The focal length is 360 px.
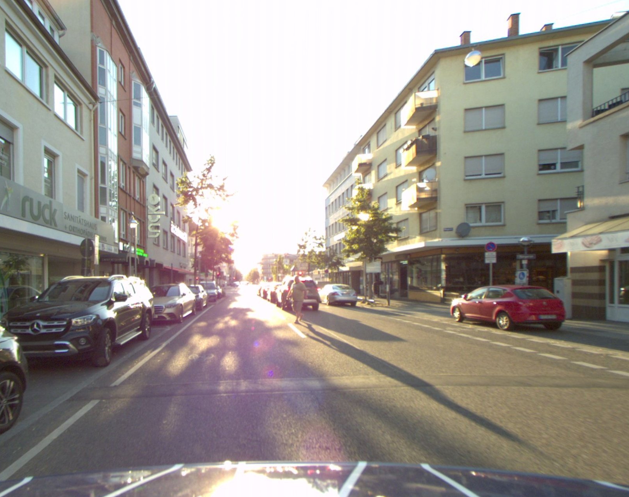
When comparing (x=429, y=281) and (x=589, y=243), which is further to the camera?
(x=429, y=281)

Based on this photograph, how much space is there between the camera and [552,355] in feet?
29.8

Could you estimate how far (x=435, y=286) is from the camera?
2985 centimetres

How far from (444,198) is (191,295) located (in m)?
17.8

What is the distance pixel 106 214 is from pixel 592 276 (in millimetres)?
20102

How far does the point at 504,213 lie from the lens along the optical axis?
25578mm

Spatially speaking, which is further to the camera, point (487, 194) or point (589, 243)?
point (487, 194)

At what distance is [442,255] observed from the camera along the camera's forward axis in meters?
25.4

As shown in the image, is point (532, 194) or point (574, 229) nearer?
point (574, 229)

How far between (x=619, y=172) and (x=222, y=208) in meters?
19.1

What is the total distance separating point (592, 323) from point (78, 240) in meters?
18.8

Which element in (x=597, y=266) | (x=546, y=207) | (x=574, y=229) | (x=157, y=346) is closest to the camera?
(x=157, y=346)

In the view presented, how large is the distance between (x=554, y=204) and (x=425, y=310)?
1099 centimetres

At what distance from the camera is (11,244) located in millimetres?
8401

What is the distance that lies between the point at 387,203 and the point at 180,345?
28.3 m

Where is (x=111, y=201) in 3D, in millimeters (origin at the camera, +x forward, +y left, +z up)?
(16185, 9979, 2374)

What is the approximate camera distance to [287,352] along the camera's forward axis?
8.01 meters

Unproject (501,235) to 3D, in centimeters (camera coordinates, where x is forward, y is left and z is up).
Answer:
(2537, -1123, 66)

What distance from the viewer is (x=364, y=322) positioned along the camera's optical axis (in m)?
14.1

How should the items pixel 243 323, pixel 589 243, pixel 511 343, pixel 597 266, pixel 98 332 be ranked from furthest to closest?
1. pixel 597 266
2. pixel 589 243
3. pixel 243 323
4. pixel 511 343
5. pixel 98 332

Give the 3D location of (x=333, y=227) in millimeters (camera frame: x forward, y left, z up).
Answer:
(53272, -2153, 2874)

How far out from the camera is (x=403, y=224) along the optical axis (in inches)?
1235

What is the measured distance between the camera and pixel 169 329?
462 inches
